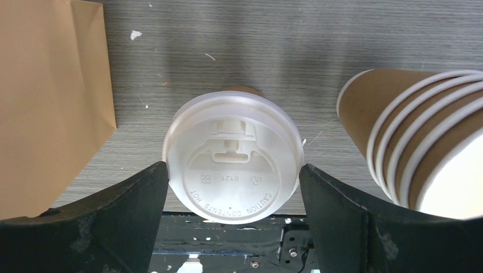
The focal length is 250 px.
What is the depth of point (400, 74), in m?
0.168
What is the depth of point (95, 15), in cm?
18.8
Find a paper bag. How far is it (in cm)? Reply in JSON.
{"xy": [57, 120], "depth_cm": 14.8}
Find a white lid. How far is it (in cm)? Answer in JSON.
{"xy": [233, 151], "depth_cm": 13.3}
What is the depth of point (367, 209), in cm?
7.8
